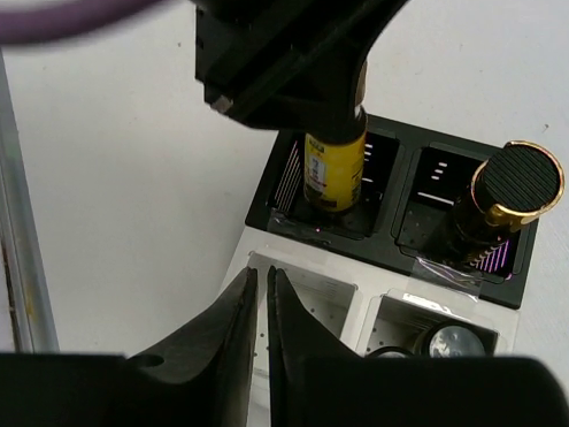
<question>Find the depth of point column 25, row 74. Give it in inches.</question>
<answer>21.2in</answer>
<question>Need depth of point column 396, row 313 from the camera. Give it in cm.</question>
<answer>30.7cm</answer>
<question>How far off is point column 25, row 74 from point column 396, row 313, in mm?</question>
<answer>508mm</answer>
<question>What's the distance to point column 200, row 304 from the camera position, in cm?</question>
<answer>42.9cm</answer>
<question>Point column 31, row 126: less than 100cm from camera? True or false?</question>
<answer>true</answer>
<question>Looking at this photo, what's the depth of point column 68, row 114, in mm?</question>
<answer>514mm</answer>
